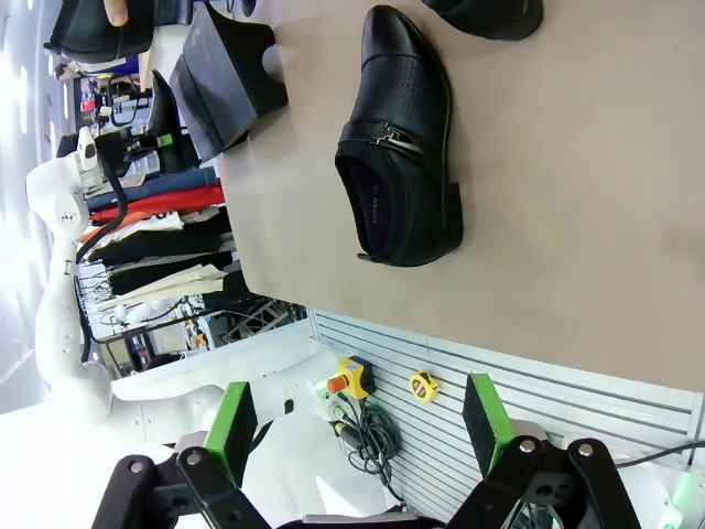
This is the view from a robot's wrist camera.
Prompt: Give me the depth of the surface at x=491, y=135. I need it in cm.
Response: approximately 33.0cm

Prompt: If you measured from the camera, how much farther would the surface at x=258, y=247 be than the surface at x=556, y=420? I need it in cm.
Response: approximately 45.1cm

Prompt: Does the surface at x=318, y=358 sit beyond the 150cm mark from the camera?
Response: no

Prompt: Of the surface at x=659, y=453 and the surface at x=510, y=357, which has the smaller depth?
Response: the surface at x=659, y=453

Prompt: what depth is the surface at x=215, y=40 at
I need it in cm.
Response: approximately 57.1cm

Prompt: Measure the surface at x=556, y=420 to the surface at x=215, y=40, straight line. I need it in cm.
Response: approximately 80.6cm

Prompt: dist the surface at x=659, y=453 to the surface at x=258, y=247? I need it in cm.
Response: approximately 89.8cm

